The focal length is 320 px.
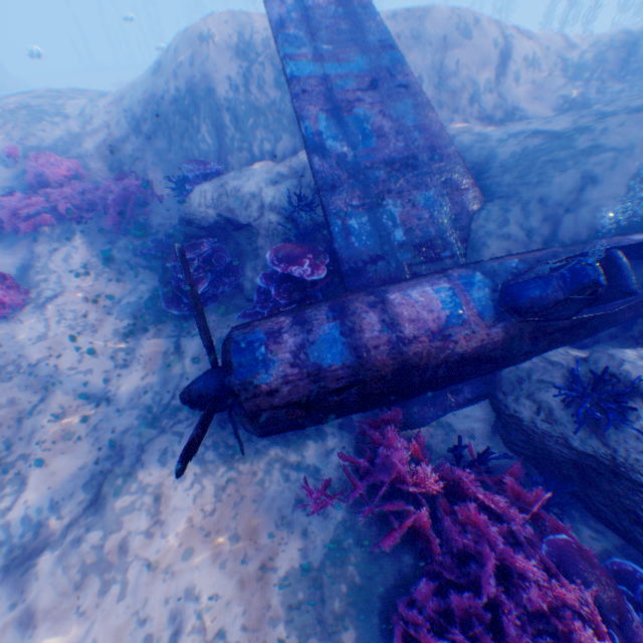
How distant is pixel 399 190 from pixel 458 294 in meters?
2.35

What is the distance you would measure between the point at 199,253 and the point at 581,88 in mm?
8985

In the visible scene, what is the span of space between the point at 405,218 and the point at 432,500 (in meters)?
3.81

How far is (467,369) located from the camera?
3590mm

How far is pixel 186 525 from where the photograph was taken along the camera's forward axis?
3.48 m

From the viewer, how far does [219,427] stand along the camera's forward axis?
4.33 m

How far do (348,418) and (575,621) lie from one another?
2679mm

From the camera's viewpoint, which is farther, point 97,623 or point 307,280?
point 307,280

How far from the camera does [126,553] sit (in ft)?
10.8

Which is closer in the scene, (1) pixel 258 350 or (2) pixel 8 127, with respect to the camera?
(1) pixel 258 350

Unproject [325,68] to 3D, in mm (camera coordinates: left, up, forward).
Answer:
(-57, 4077, 5188)

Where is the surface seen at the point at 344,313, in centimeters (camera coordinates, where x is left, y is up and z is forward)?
(-24, 8, 348)

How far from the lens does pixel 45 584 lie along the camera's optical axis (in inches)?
122

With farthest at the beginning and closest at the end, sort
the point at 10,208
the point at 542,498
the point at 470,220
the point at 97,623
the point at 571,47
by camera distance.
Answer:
the point at 571,47 → the point at 10,208 → the point at 470,220 → the point at 542,498 → the point at 97,623

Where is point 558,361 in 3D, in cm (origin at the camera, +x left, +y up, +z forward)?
(-299, -50, 406)

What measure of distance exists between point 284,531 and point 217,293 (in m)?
3.98

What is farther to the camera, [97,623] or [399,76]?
[399,76]

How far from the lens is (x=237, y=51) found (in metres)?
7.58

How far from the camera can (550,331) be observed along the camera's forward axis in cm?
356

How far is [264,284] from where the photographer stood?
192 inches

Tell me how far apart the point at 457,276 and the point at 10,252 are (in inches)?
344

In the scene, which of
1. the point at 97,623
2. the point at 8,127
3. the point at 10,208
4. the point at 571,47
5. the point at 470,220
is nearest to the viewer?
the point at 97,623

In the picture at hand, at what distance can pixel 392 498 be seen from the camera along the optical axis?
3689 mm
